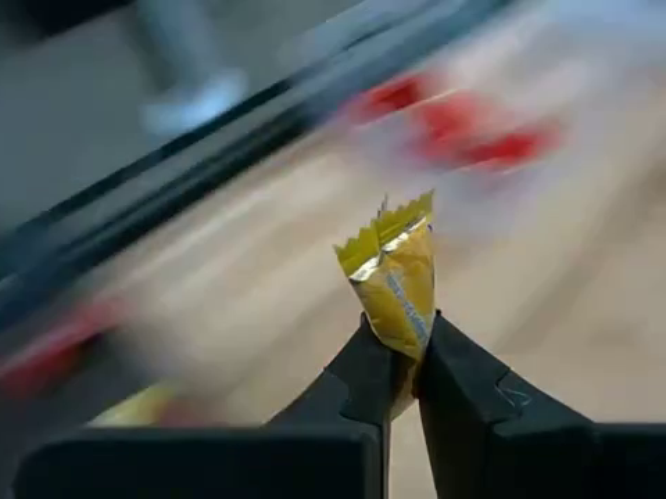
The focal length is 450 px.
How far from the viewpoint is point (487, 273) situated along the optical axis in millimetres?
298

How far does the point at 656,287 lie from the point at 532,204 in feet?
0.326

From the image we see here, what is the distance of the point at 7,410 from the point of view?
275 millimetres

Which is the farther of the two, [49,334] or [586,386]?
[49,334]

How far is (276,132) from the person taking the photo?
373 millimetres

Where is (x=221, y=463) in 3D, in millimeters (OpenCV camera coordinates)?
(-9, 17, 36)

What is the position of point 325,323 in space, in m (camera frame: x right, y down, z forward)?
(-0.004, 0.048, 0.289)

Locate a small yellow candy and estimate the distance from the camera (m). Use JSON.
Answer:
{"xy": [393, 277], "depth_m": 0.083}

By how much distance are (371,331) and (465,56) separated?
0.425m

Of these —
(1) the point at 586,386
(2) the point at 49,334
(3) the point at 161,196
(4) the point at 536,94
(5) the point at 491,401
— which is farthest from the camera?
(4) the point at 536,94

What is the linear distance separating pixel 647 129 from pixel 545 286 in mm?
193

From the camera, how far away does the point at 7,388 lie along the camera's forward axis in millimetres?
283

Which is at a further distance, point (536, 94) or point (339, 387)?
point (536, 94)

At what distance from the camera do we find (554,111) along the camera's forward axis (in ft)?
1.261

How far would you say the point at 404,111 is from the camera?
0.398m

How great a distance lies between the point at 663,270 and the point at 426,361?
0.947 feet

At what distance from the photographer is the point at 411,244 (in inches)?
3.36

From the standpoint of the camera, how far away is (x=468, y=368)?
0.075 metres
